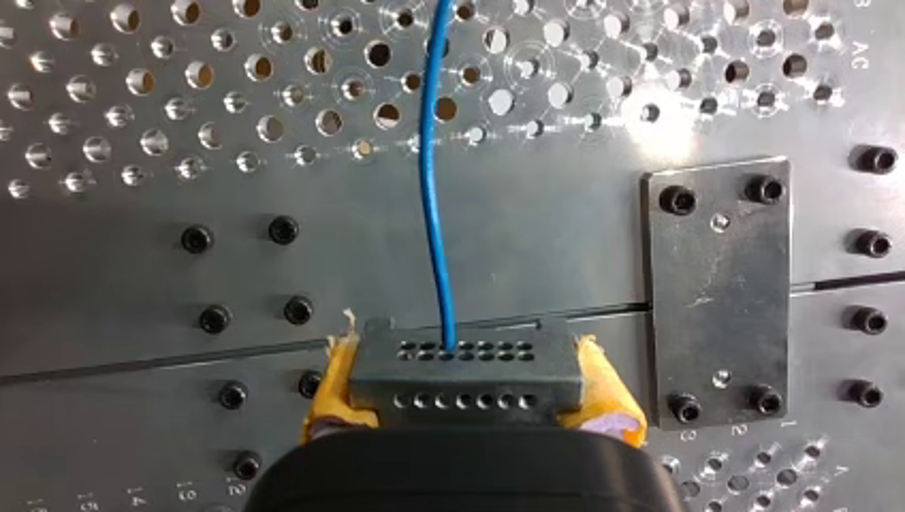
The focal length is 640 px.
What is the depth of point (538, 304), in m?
0.240
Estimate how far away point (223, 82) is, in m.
0.216
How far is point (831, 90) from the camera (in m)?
0.223
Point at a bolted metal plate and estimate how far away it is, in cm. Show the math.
Pixel: (718, 289)
Edge pixels: (713, 165), (725, 423)
Size in the image = √((725 − 713)² + (423 − 165)²) = 258 px
Physical size ≈ 10.0 cm
Distance = focal length × physical size / size in the image = 640 × 10.0 / 258 = 24.8 cm
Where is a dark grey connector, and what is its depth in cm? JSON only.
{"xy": [464, 374], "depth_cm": 10.9}
